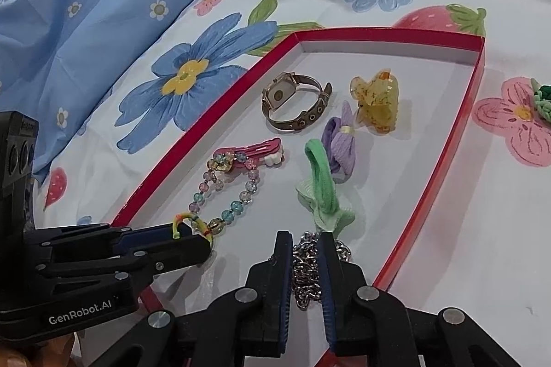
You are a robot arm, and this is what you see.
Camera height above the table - 14.2 cm
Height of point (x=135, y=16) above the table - 12.8 cm
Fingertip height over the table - 2.8 cm
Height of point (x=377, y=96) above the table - 2.1 cm
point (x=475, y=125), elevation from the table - 0.0 cm
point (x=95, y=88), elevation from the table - 6.8 cm
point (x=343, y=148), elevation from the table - 1.7 cm
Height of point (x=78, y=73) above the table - 12.0 cm
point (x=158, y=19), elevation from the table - 8.9 cm
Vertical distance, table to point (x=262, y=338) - 7.2 cm
